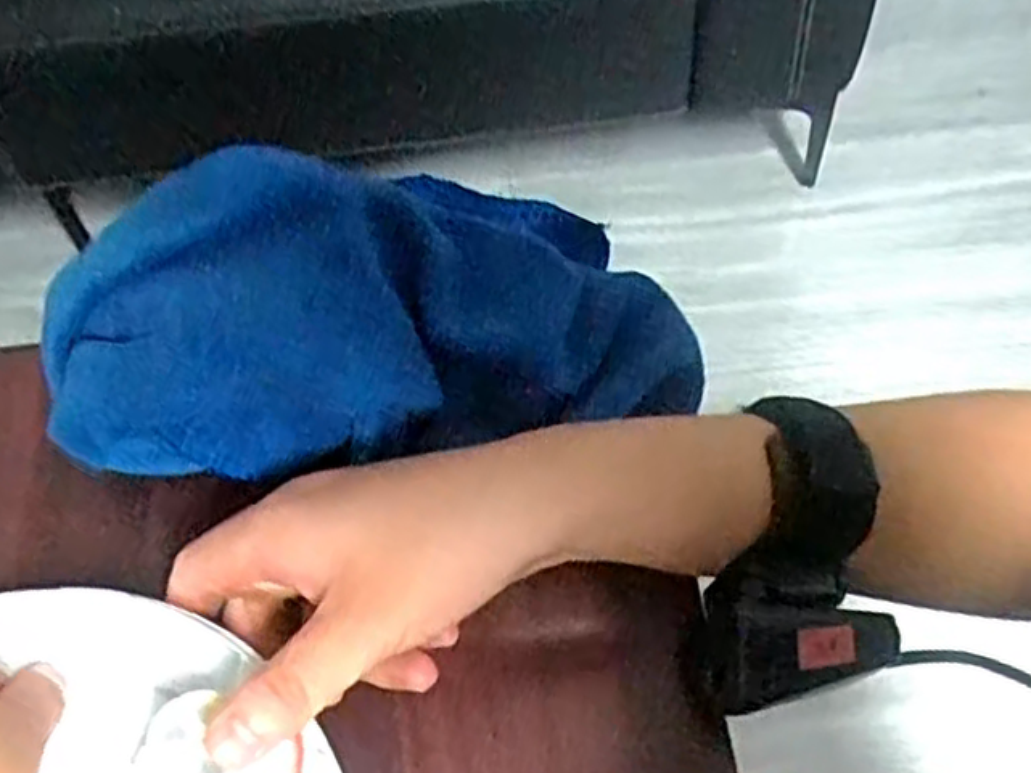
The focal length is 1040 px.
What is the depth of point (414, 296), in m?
0.323
